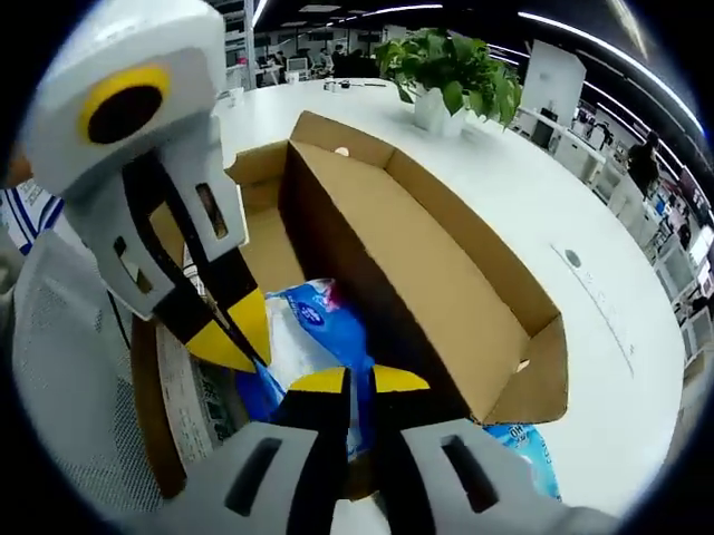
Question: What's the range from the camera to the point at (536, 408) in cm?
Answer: About 6.3 cm

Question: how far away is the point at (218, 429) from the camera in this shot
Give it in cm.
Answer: About 9.1 cm

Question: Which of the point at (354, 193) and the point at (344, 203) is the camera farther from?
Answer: The point at (354, 193)

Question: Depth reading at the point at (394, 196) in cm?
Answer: About 24.7 cm

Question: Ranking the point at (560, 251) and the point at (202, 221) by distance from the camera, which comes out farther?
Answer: The point at (560, 251)

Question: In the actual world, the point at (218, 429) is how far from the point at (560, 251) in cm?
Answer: About 45.8 cm

